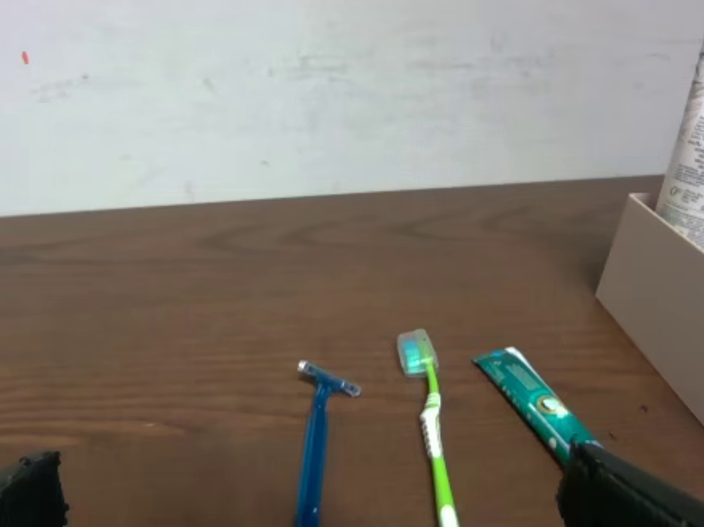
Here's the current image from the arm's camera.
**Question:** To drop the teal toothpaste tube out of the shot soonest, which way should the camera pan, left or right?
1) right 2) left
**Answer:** 2) left

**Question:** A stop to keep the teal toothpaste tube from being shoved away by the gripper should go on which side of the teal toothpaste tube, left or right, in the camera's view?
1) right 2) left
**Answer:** 1) right

